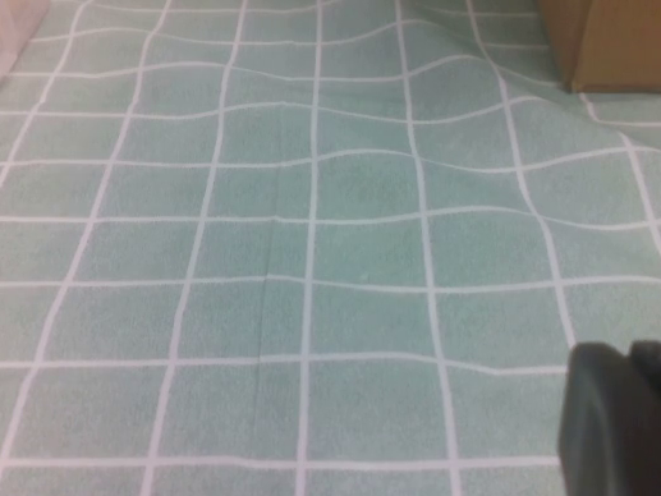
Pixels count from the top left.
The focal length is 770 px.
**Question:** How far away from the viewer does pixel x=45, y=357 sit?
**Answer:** 240 mm.

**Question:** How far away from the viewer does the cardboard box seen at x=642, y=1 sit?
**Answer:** 311 mm.

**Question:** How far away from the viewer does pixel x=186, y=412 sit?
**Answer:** 224 mm.

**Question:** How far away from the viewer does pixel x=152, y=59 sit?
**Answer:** 369 mm.

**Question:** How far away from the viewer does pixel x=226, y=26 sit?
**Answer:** 389 mm.

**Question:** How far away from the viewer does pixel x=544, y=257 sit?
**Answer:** 266 mm.

